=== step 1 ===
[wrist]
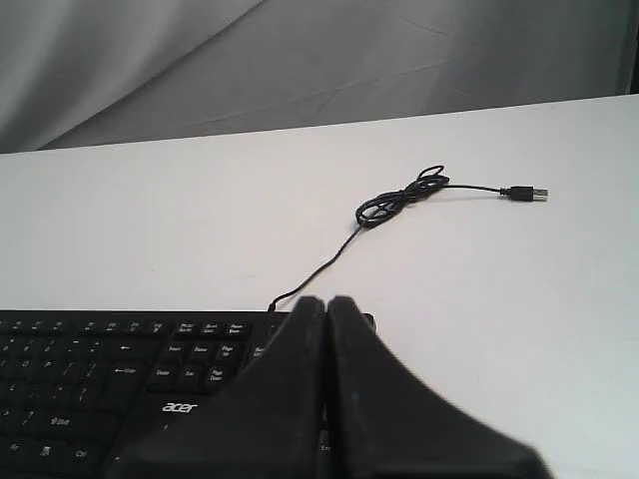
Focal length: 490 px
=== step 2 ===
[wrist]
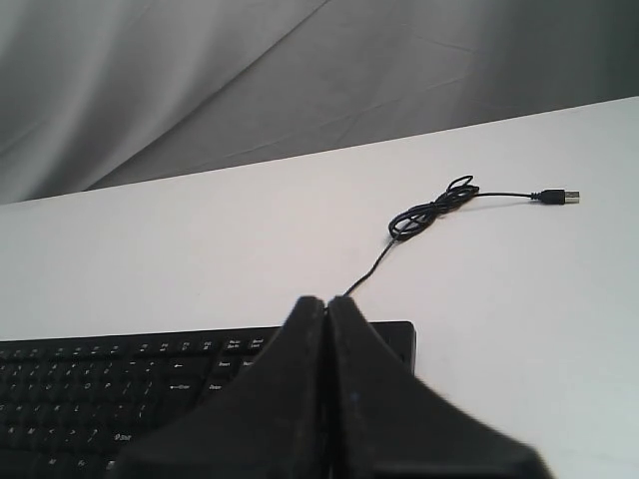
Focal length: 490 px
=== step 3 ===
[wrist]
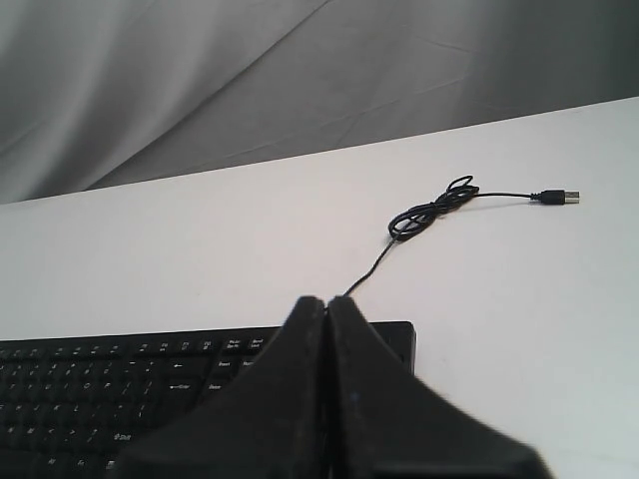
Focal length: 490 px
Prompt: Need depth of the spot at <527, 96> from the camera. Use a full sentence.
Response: The distance from the camera to the spot at <527, 96> comes out to 105.4 centimetres.

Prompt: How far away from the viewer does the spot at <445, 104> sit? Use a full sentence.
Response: The spot at <445, 104> has a depth from the camera of 112.6 centimetres.

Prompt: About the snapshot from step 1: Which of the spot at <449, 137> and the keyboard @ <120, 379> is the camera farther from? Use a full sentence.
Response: Comparing the spot at <449, 137> with the keyboard @ <120, 379>, the object at greater depth is the spot at <449, 137>.

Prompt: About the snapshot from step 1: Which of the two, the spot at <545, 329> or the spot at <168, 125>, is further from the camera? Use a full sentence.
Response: Comparing how far the spot at <545, 329> and the spot at <168, 125> are from the camera, the farther is the spot at <168, 125>.

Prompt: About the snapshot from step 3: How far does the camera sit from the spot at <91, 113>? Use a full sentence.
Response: From where the picture was taken, the spot at <91, 113> is about 120.5 centimetres away.

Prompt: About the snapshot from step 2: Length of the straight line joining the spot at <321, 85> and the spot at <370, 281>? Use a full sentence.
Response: In the real scene, the spot at <321, 85> and the spot at <370, 281> are separated by 80.7 centimetres, point to point.

